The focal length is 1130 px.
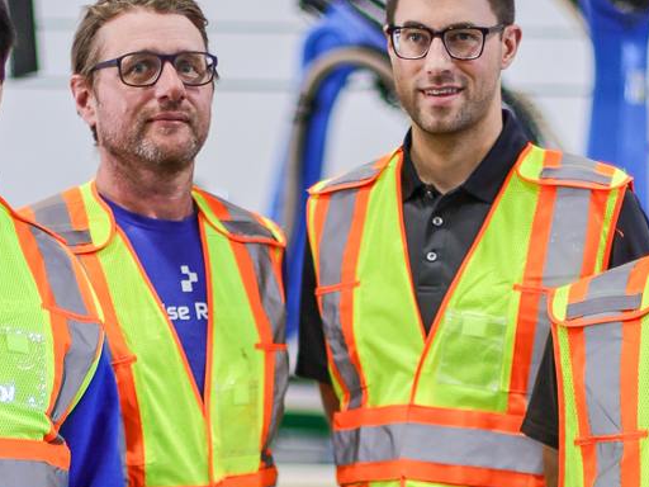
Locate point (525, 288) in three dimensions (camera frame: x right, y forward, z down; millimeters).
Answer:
(383, 2150, 86)

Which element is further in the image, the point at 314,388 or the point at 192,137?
the point at 314,388

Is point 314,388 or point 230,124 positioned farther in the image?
point 230,124

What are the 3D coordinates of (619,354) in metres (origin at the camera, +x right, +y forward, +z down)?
(0.49, 1.88, 0.18)

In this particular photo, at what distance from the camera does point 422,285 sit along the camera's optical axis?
220 centimetres

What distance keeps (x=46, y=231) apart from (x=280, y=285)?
629mm

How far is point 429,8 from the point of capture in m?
2.16

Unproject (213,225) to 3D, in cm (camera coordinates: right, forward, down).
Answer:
(-23, 231, -4)

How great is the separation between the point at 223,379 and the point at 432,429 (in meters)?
0.41

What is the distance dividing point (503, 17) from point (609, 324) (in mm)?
671

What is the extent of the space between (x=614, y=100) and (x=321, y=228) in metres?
3.00

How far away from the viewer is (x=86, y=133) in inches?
418

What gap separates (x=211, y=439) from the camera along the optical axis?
2.13 meters

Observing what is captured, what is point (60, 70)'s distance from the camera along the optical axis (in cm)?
1095

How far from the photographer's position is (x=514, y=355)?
2.14 meters

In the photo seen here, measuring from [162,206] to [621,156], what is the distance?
3184mm

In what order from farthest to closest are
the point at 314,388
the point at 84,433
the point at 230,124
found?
the point at 230,124
the point at 314,388
the point at 84,433

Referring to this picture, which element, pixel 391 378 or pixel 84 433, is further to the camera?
pixel 391 378

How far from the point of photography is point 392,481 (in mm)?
2152

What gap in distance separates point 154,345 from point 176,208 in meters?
0.31

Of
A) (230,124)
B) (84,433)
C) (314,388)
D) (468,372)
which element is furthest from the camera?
(230,124)

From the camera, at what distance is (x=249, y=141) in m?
11.1

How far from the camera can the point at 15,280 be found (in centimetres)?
174
